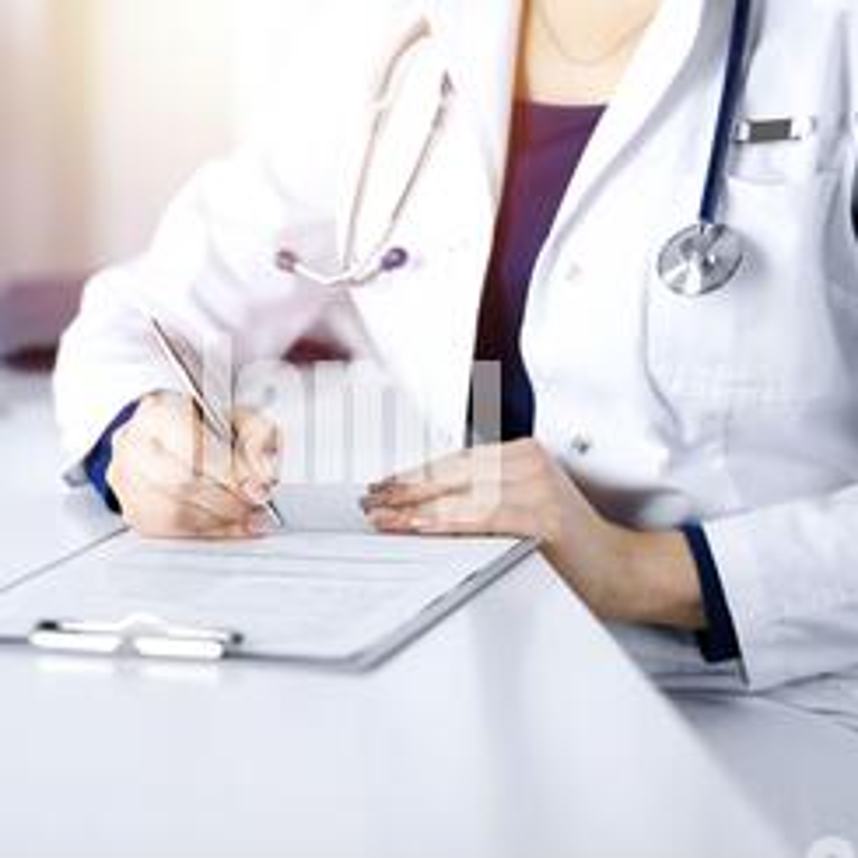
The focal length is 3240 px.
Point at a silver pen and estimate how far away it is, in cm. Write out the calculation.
Position in the image: (197, 393)
Endpoints: (152, 316), (281, 527)
Size in pixels = sqrt((281 - 152)**2 + (527 - 316)**2) = 247 px
True size ~ 13.8 cm
Depth = focal length * true size / size in pixels = 3240 * 13.8 / 247 = 181.0 cm
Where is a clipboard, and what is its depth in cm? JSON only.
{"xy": [236, 597], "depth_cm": 152.2}
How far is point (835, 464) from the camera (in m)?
1.71
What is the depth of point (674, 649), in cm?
168.4
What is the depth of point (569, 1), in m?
1.81
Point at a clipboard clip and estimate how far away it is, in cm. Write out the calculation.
Position in the image: (134, 639)
Endpoints: (33, 635), (239, 642)
Size in pixels = sqrt((239 - 33)**2 + (642 - 635)**2) = 206 px
True size ~ 9.3 cm
Depth = focal length * true size / size in pixels = 3240 * 9.3 / 206 = 146.3 cm
